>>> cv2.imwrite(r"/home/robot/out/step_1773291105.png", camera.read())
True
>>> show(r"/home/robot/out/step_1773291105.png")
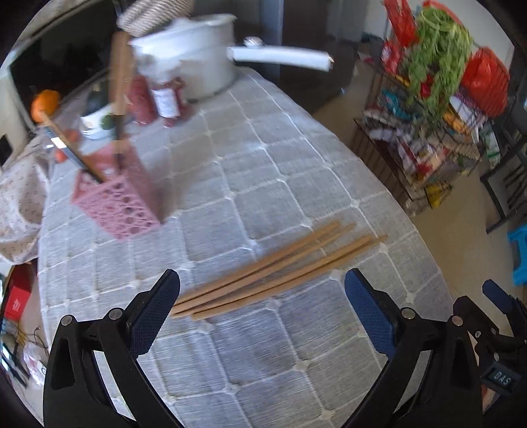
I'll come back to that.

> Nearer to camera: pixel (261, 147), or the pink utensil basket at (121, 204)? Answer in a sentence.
Weighing pixel (261, 147) against the pink utensil basket at (121, 204) for camera distance, the nearer is the pink utensil basket at (121, 204).
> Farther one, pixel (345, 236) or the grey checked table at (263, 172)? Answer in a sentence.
When pixel (345, 236) and the grey checked table at (263, 172) are compared by camera distance, the farther is the grey checked table at (263, 172).
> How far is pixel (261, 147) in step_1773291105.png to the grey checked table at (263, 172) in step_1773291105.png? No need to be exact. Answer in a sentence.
In the real scene, pixel (261, 147) in step_1773291105.png and the grey checked table at (263, 172) in step_1773291105.png are separated by 2 inches, point to point.
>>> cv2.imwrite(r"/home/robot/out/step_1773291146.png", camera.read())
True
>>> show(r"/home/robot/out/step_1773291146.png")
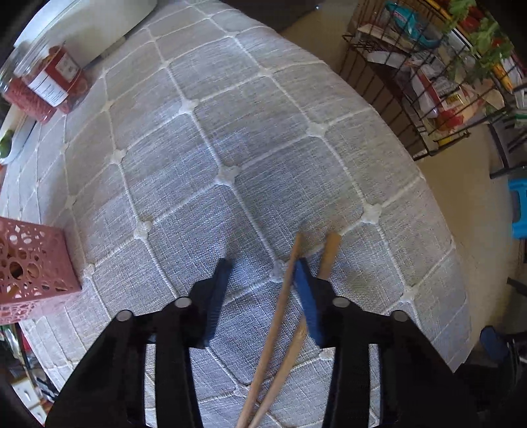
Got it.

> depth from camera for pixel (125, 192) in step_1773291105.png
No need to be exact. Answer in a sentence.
The camera is separated from pixel (125, 192) in step_1773291105.png by 6 inches.
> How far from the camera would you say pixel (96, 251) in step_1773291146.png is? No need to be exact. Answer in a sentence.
Pixel (96, 251) in step_1773291146.png has a depth from the camera of 5 inches.
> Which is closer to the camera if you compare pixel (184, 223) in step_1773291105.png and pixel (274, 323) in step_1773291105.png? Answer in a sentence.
When pixel (184, 223) in step_1773291105.png and pixel (274, 323) in step_1773291105.png are compared by distance to the camera, the closer is pixel (274, 323) in step_1773291105.png.
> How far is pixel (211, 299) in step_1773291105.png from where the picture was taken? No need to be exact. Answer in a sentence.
The camera sees pixel (211, 299) in step_1773291105.png at a depth of 7 inches.
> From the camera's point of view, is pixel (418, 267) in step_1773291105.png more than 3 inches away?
yep
